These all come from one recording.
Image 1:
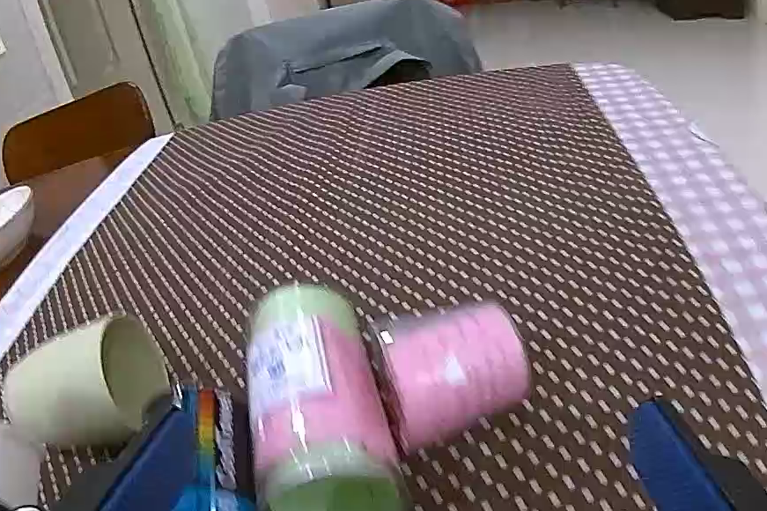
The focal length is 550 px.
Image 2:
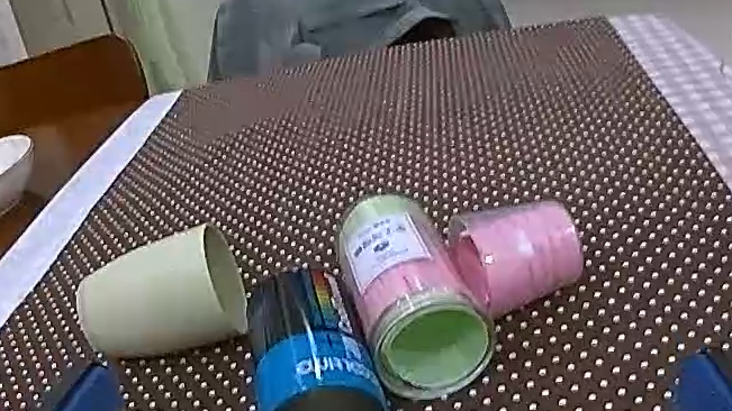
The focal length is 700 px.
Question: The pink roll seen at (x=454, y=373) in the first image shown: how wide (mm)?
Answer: 66

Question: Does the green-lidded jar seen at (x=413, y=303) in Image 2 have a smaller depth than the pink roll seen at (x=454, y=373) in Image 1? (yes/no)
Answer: No

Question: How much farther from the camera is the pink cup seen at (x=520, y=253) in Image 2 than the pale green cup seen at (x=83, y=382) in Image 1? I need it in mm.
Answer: 130

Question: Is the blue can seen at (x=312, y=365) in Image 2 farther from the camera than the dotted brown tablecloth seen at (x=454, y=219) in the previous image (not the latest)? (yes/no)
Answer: No

